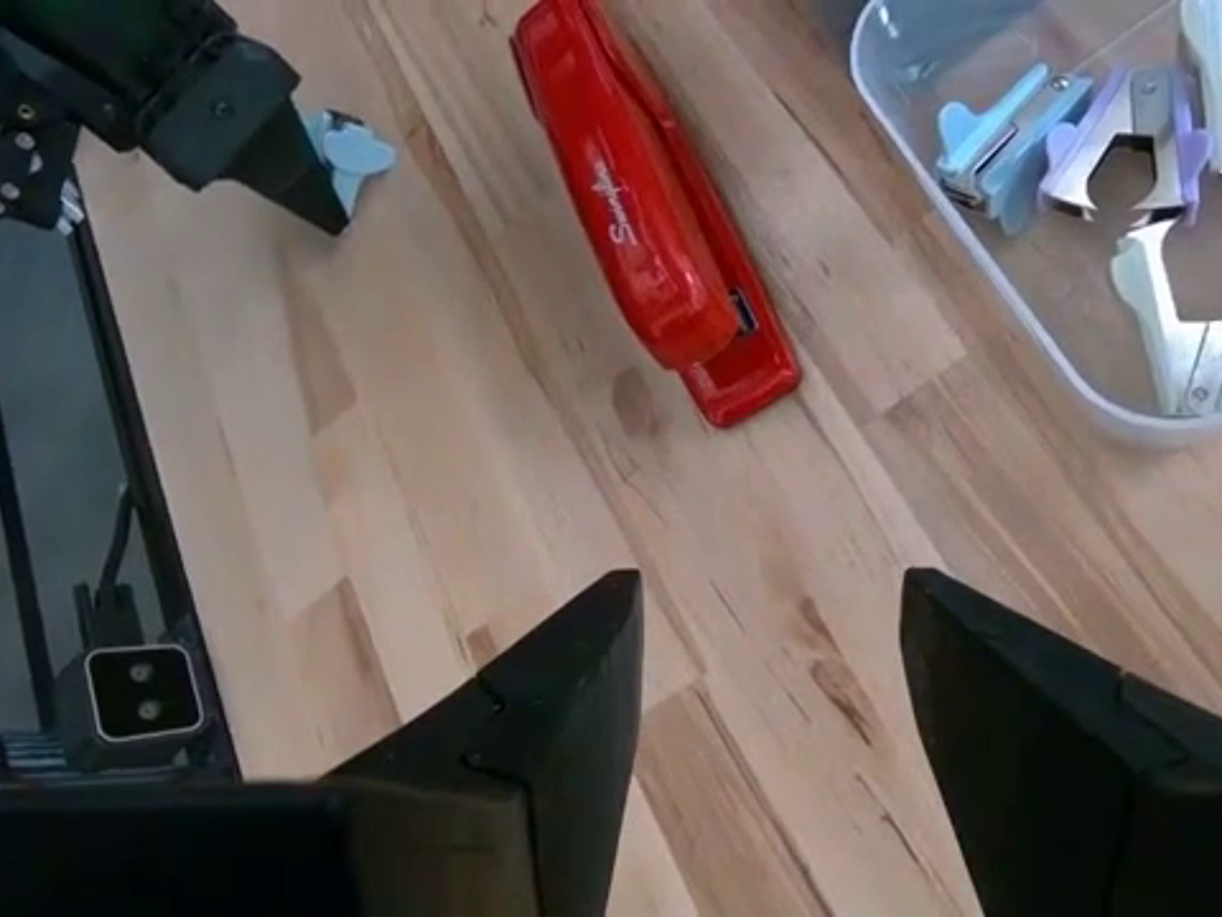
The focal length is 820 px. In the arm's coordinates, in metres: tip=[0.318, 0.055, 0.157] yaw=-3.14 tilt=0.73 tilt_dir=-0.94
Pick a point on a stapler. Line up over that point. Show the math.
Stapler: pixel (647, 207)
Going straight down, the gripper lands at: (990, 619)
Error right in the picture: about -0.084 m
Error up in the picture: about 0.126 m
Picture right, in the arm's axes = (cos(yaw), sin(yaw)) = (cos(-3.14), sin(-3.14)) = (-1.000, -0.002)
Picture up, in the arm's axes = (-sin(yaw), cos(yaw)) = (0.002, -1.000)
Move = error right * picture right + error up * picture up = -0.084 * (-1.000, -0.002) + 0.126 * (0.002, -1.000) = (0.084, -0.126) m
Goal = tip + move = (0.318, 0.055) + (0.084, -0.126) = (0.402, -0.071) m
Distance to move = sqrt(0.084^2 + (-0.126)^2) = 0.151 m
Already lined up (within 0.02 m)? 0.151 >= 0.02, so no
